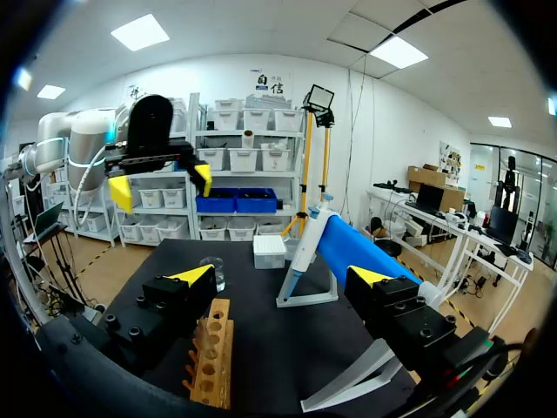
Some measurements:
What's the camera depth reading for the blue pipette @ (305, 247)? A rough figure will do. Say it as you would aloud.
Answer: thirty centimetres
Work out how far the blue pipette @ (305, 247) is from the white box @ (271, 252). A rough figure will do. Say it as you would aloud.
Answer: twenty-nine centimetres
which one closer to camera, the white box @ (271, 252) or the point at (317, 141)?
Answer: the white box @ (271, 252)
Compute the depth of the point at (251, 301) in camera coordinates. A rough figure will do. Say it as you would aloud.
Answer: forty-three centimetres
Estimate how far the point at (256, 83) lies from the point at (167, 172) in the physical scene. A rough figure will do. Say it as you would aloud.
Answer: one hundred fifty-eight centimetres
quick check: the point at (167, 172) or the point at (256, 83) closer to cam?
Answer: the point at (167, 172)
